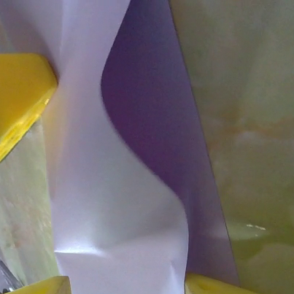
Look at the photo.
The paper seen at <115, 241> — depth?
Answer:
Roughly 12.3 centimetres.
